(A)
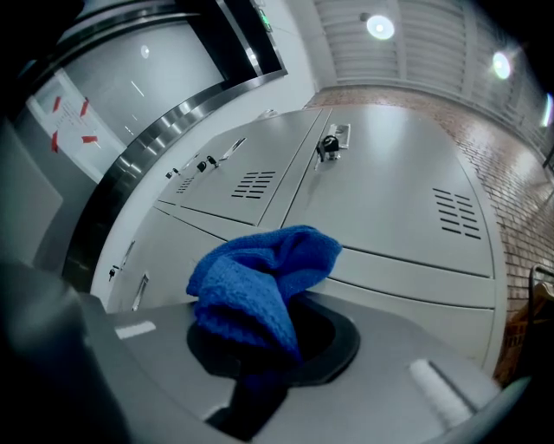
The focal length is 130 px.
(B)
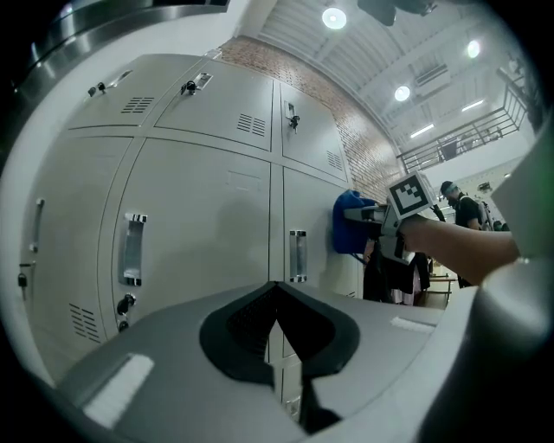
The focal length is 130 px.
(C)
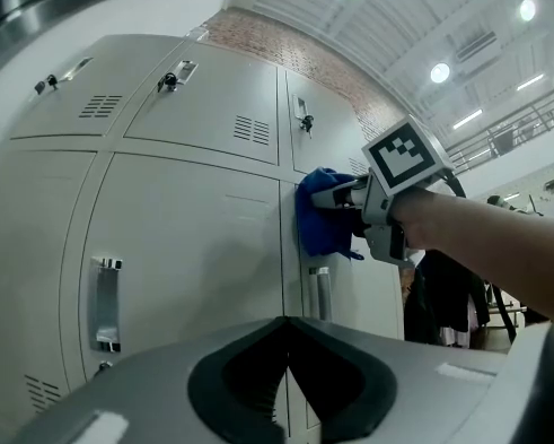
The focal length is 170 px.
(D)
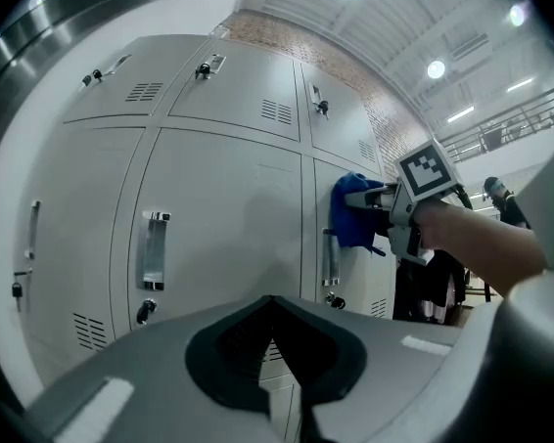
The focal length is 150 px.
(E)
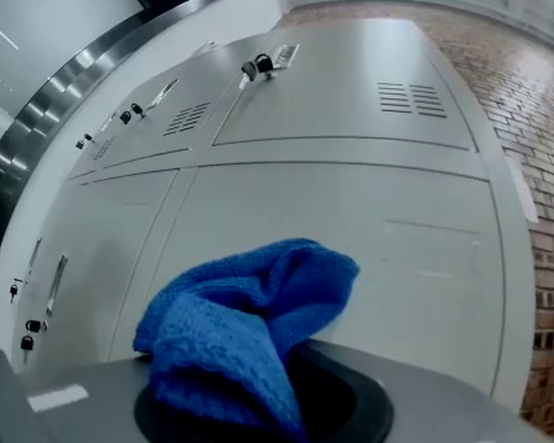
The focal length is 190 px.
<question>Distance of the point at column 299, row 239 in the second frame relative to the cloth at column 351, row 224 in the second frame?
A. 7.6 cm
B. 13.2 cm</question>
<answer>B. 13.2 cm</answer>
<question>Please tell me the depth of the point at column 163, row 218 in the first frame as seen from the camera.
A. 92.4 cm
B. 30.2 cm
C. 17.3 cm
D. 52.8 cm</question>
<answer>B. 30.2 cm</answer>
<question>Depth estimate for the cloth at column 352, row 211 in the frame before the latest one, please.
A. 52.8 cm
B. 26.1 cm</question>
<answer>B. 26.1 cm</answer>
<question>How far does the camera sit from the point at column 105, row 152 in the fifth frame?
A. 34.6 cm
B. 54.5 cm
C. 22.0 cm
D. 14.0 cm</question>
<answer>A. 34.6 cm</answer>
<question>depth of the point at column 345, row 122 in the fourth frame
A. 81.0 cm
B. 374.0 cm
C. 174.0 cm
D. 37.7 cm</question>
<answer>D. 37.7 cm</answer>
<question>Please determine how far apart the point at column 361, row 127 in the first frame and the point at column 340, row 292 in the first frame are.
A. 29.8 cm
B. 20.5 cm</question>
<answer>A. 29.8 cm</answer>
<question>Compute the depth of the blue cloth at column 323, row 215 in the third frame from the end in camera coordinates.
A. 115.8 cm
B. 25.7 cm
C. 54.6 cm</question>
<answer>B. 25.7 cm</answer>
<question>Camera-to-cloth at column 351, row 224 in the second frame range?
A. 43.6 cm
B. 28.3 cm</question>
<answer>B. 28.3 cm</answer>
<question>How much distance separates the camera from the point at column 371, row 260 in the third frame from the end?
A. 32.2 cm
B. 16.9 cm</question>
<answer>A. 32.2 cm</answer>
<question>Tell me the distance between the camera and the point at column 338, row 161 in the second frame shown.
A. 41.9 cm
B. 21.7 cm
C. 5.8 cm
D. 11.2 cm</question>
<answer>A. 41.9 cm</answer>
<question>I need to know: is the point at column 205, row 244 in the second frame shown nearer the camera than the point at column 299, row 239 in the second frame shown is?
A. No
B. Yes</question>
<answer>B. Yes</answer>
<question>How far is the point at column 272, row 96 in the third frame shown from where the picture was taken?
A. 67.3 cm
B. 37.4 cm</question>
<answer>B. 37.4 cm</answer>
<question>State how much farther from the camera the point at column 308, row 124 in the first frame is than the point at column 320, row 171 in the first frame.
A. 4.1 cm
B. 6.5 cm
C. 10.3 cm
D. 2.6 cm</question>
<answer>C. 10.3 cm</answer>
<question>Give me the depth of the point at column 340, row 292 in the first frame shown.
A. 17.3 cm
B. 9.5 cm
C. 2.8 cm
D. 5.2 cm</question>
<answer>B. 9.5 cm</answer>
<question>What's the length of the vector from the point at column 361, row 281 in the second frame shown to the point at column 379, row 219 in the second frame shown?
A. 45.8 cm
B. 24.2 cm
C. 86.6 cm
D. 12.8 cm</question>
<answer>B. 24.2 cm</answer>
